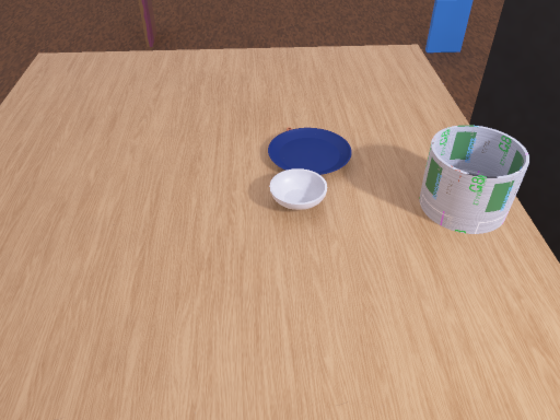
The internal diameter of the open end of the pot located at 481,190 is 12 cm.
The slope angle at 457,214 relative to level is 88 deg.
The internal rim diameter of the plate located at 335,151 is 14 cm.
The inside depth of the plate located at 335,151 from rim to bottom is 1 cm.
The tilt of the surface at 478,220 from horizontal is 88 deg.
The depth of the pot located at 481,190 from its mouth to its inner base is 10 cm.
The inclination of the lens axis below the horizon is 41 deg.
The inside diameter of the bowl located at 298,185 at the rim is 8 cm.
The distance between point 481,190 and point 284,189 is 29 cm.
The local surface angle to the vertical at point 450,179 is 0 deg.
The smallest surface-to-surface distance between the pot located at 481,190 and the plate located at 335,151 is 13 cm.
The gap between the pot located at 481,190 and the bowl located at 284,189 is 14 cm.
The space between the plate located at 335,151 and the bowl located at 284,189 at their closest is 1 cm.
